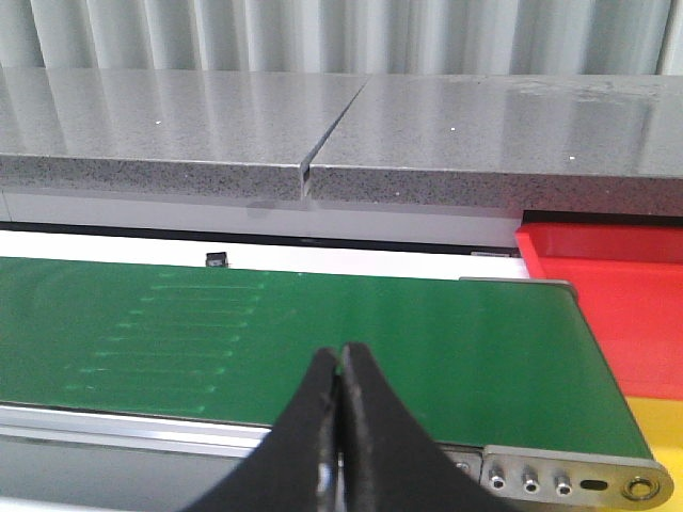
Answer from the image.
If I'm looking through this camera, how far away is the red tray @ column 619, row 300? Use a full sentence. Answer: The depth of the red tray @ column 619, row 300 is 18.6 inches.
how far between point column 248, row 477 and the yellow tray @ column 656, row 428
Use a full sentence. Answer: The segment joining point column 248, row 477 and the yellow tray @ column 656, row 428 has a length of 13.4 inches.
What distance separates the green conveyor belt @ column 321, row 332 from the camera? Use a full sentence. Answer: The green conveyor belt @ column 321, row 332 sits 12.6 inches from the camera.
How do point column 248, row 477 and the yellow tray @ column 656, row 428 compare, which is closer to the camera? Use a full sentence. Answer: Between point column 248, row 477 and the yellow tray @ column 656, row 428, the one more in the foreground is point column 248, row 477.
